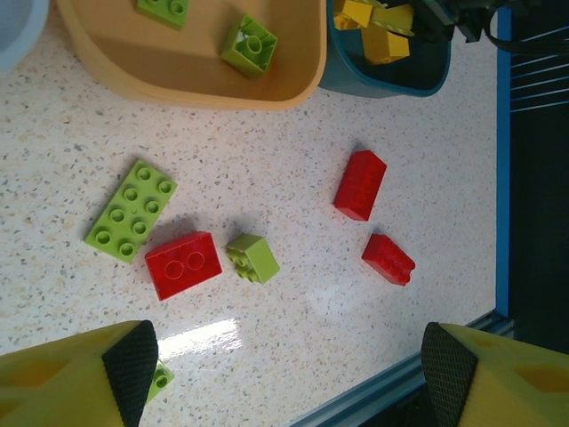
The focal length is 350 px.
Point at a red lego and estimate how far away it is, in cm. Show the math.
Location: (182, 262)
Opposite edges: (151, 276), (215, 251)
Apparent size = √((215 − 151)² + (276 − 251)²) = 69 px
Physical size ≈ 4.6 cm
Distance from the camera = focal length × physical size ÷ apparent size = 350 × 4.6 ÷ 69 = 23.3 cm
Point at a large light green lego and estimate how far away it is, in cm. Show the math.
Location: (250, 253)
Opposite edges: (241, 236), (264, 282)
Apparent size = √((264 − 241)² + (282 − 236)²) = 51 px
Physical size ≈ 4.1 cm
Distance from the camera = focal length × physical size ÷ apparent size = 350 × 4.1 ÷ 51 = 28.1 cm
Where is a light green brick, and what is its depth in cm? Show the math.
Location: (127, 220)
Opposite edges: (106, 252), (160, 172)
Apparent size = √((160 − 106)² + (252 − 172)²) = 97 px
Physical size ≈ 6.2 cm
Distance from the camera = focal length × physical size ÷ apparent size = 350 × 6.2 ÷ 97 = 22.4 cm
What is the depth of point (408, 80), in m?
0.364
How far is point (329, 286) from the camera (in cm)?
34.7
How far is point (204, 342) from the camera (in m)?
0.272
